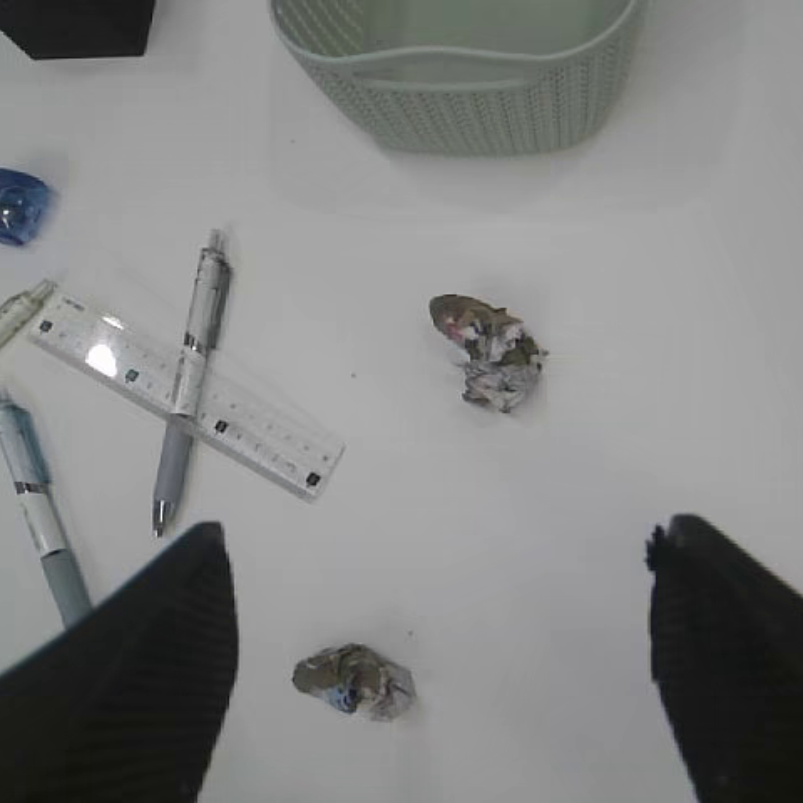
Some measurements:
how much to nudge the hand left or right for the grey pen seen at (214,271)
Left by 104 millimetres
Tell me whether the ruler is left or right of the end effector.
Left
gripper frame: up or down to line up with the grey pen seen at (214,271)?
Down
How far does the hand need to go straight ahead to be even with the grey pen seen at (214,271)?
Approximately 289 millimetres
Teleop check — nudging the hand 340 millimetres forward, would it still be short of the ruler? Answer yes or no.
No
